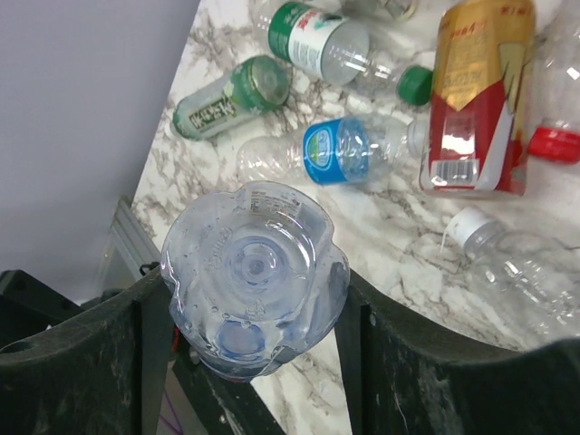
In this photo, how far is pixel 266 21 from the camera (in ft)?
1.539

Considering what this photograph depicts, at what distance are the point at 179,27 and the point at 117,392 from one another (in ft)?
2.332

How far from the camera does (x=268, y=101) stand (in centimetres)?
45.8

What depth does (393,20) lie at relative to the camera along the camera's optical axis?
1.277 ft

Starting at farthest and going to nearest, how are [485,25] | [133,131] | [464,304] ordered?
[133,131] → [464,304] → [485,25]

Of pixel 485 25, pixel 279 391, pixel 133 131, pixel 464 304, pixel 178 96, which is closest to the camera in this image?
pixel 485 25

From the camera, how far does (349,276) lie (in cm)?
12.6

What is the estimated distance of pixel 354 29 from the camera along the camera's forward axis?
371mm

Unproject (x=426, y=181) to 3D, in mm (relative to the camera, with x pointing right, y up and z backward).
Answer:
(102, 27, -300)

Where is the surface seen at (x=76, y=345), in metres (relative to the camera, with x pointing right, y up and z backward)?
(-0.040, -0.024, -0.071)

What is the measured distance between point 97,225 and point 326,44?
2.042 ft

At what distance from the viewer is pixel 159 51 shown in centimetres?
67.6

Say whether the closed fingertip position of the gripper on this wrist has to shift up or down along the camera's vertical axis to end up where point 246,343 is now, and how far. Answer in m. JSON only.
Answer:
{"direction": "down", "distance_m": 0.018}

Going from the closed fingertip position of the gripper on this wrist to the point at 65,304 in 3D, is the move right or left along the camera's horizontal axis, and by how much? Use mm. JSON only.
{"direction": "left", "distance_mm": 151}

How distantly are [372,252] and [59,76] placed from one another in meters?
0.555

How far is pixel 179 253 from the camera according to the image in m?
0.121

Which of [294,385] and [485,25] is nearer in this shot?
[485,25]

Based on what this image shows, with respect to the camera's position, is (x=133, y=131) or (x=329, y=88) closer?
(x=329, y=88)

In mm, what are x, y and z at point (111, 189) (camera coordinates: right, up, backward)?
(-354, 55, -762)

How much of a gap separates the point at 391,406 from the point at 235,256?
2.39 inches

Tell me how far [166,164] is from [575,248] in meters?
0.587

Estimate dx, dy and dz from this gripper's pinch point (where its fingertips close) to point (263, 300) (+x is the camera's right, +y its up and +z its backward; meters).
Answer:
(0.006, -0.005, 0.032)

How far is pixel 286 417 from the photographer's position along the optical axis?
1.529 feet

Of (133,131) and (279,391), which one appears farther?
(133,131)

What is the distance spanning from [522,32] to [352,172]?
0.538 ft

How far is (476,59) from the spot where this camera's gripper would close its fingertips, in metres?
0.232

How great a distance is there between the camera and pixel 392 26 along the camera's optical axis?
0.394 m
